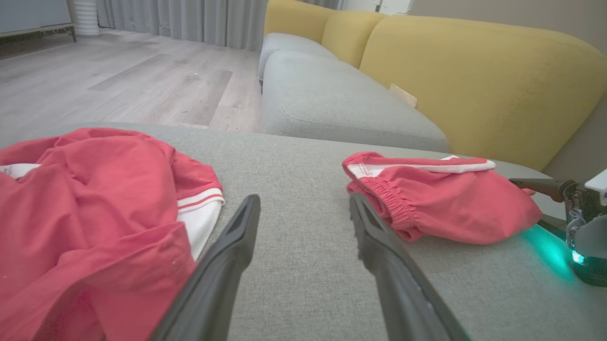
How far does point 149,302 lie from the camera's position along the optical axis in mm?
101

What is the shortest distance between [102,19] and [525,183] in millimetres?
4290

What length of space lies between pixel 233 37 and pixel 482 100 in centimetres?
336.5

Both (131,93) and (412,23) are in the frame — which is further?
(131,93)

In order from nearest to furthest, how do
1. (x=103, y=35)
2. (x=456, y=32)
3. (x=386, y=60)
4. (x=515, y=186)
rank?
(x=515, y=186)
(x=456, y=32)
(x=386, y=60)
(x=103, y=35)

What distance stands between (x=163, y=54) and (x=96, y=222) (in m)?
2.678

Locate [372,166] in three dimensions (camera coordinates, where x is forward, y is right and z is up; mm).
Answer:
(254, 74, 15)

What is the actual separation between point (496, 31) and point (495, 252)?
0.783 meters

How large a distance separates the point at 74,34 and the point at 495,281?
129.41 inches

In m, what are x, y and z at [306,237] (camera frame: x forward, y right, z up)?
(0.219, 0.002, -0.053)

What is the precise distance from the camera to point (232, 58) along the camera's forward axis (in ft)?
8.452

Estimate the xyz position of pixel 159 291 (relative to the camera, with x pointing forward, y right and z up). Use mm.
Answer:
(100, -64, -49)

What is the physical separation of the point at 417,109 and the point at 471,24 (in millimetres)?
325

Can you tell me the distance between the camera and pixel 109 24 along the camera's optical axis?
2.811 m

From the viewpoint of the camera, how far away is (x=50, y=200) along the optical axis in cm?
14.7

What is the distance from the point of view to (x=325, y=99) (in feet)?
2.223

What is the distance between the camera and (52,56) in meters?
1.603

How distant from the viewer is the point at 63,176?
0.172 meters

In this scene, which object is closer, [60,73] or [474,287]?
[474,287]

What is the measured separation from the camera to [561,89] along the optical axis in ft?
1.830

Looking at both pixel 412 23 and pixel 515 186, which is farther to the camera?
pixel 412 23

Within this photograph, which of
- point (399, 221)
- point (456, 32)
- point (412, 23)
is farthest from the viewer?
point (412, 23)

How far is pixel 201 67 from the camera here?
6.797ft
